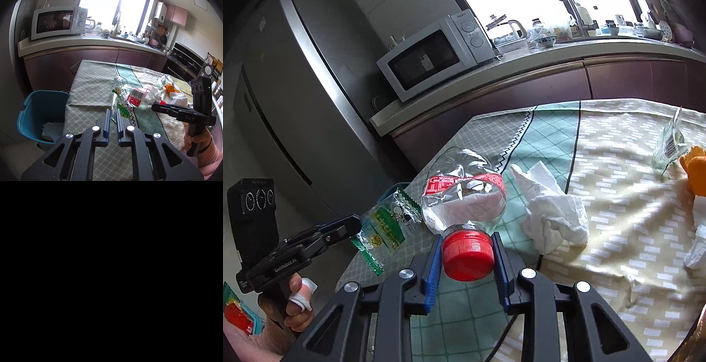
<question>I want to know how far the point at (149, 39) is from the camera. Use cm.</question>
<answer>156.8</answer>
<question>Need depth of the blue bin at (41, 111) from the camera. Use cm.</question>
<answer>26.6</answer>
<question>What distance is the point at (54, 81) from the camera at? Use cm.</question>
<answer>49.1</answer>
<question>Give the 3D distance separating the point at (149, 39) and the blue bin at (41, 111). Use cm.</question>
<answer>212.3</answer>
